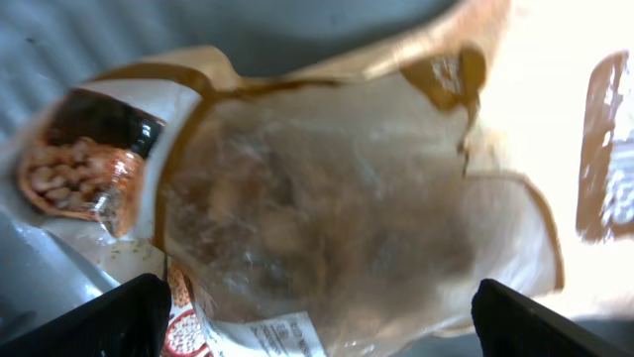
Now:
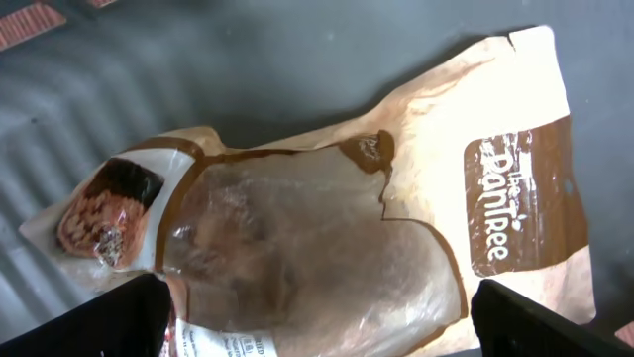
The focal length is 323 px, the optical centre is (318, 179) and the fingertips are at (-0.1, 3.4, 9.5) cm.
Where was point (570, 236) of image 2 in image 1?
out of view
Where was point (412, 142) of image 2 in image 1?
[513, 58]
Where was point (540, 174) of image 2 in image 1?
out of view
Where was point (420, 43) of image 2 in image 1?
out of view
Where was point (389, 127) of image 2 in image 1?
[478, 38]
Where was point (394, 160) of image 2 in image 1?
[484, 88]
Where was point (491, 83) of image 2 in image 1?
out of view
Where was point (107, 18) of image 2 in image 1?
out of view
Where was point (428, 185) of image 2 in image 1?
[531, 123]
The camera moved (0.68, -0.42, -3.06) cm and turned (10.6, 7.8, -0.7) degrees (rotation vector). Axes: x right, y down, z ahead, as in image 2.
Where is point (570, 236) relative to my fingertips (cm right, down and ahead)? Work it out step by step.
In image 1: out of view, so can't triangulate
Depth by eye ≈ 16.4 cm
Right of the camera ≈ 13.0 cm
Down from the camera ≈ 2.9 cm
From the fingertips = (right, down, depth) - fingertips = (13.0, 2.9, 16.4) - (-0.1, 3.4, 9.5) = (13.1, -0.5, 6.9) cm
Would closing now pinch that exact spot? no
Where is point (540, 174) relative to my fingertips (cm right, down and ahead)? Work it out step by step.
In image 1: out of view, so can't triangulate
Depth by eye ≈ 15.3 cm
Right of the camera ≈ 10.7 cm
Down from the camera ≈ -0.3 cm
From the fingertips = (right, down, depth) - fingertips = (10.7, -0.3, 15.3) - (-0.1, 3.4, 9.5) = (10.8, -3.7, 5.8) cm
Would closing now pinch that exact spot? no
